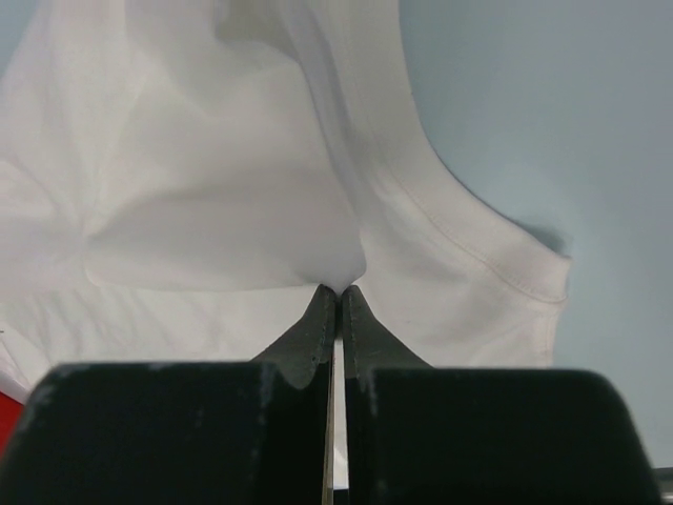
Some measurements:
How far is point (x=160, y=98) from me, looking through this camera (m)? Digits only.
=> 0.218
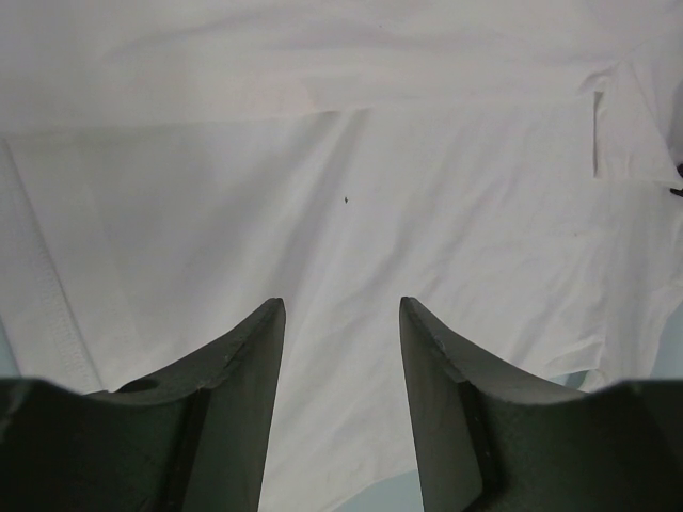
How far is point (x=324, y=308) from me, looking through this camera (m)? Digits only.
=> 0.218
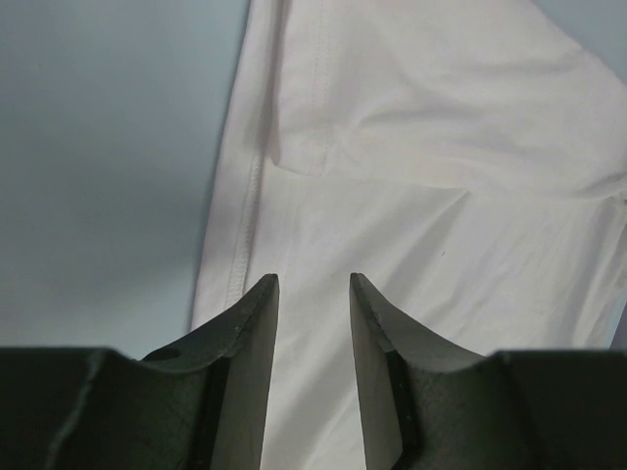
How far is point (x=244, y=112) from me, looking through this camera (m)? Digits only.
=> 0.156
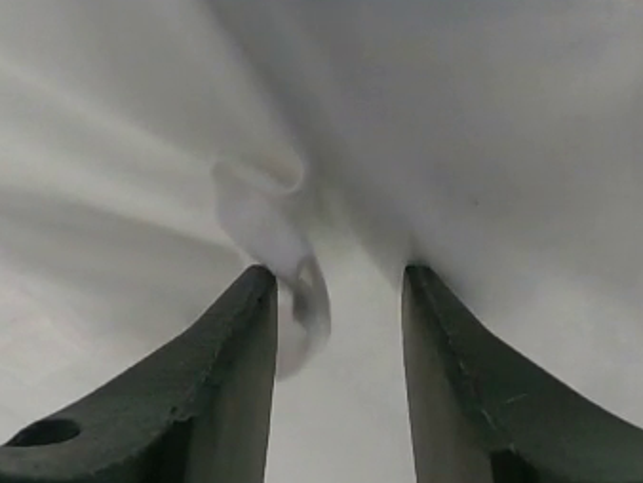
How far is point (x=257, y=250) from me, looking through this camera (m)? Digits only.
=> 0.178
